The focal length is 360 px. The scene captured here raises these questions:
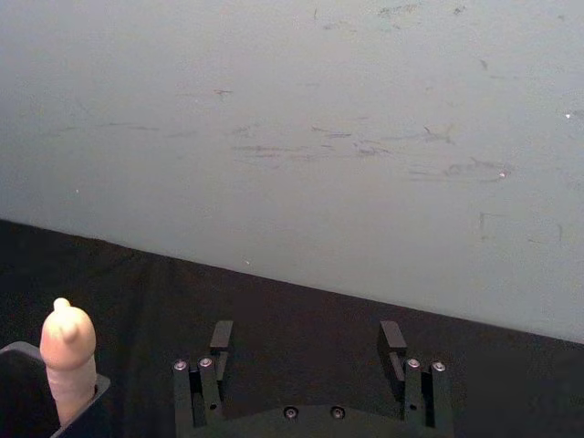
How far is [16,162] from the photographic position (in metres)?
0.568

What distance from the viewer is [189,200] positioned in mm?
460

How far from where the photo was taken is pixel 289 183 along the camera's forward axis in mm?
396

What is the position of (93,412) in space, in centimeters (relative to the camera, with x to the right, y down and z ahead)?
(-7.8, 7.7, 14.1)

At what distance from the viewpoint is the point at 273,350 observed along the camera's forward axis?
1.092 feet

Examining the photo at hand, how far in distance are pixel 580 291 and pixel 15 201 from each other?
793 mm

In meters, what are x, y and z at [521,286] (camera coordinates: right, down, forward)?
(0.222, 0.065, 0.341)

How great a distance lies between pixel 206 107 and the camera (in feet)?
1.308

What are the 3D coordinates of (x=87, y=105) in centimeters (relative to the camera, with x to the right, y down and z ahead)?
(-26.5, -14.9, 46.6)

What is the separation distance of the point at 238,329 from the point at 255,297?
0.176 ft

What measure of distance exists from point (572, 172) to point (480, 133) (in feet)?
0.257

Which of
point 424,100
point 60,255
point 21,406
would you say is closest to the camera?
point 21,406

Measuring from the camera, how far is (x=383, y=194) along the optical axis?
35.9 cm

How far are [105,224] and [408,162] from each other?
1.458ft

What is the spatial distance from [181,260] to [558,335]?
43.3 cm

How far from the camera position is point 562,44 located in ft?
0.865

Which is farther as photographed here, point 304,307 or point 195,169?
point 195,169

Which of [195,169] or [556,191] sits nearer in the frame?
[556,191]

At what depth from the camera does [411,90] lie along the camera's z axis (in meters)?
0.314

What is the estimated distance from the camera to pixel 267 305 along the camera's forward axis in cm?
39.2

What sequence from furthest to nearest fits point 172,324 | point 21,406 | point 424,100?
point 172,324, point 424,100, point 21,406

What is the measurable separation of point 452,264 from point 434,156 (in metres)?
0.111

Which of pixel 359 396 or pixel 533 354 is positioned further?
pixel 533 354
